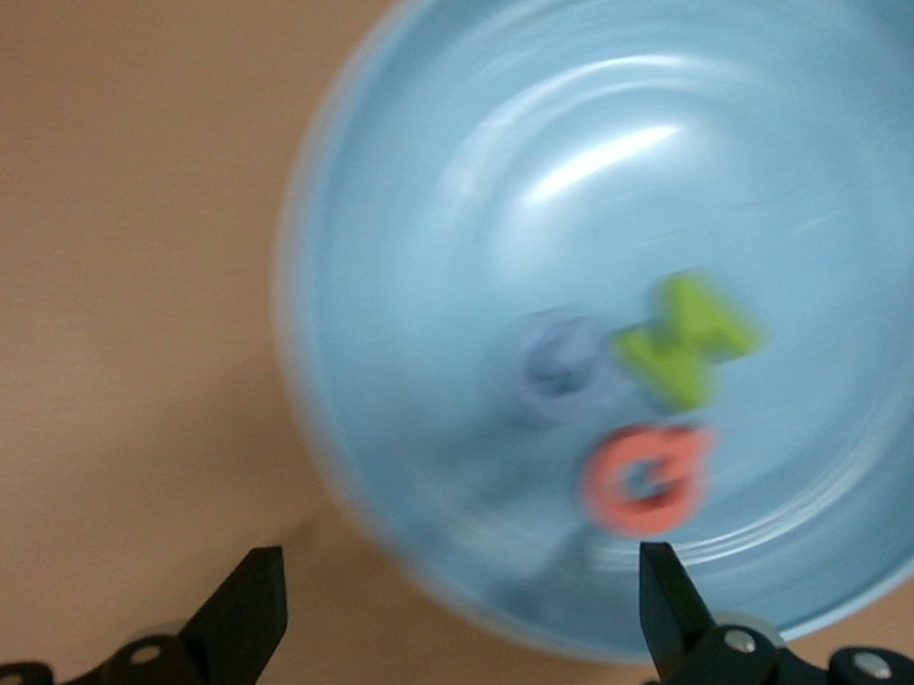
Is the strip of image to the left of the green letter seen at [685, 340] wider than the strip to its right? Yes
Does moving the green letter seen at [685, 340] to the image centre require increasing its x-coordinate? No
